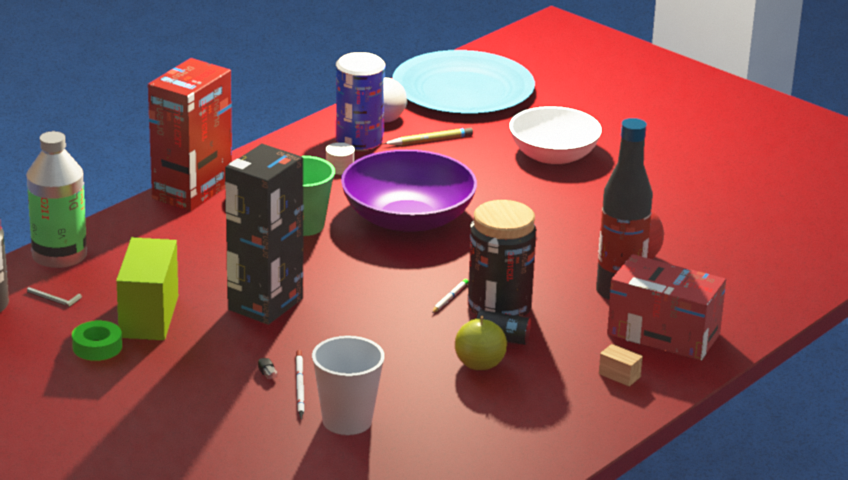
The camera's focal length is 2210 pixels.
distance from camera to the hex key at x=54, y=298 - 268cm
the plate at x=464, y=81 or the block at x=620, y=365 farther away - the plate
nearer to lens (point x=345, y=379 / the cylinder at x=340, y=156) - point x=345, y=379
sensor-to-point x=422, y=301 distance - 271cm
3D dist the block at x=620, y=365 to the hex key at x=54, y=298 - 69cm
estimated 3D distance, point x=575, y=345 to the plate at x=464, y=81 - 71cm
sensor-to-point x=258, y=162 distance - 259cm
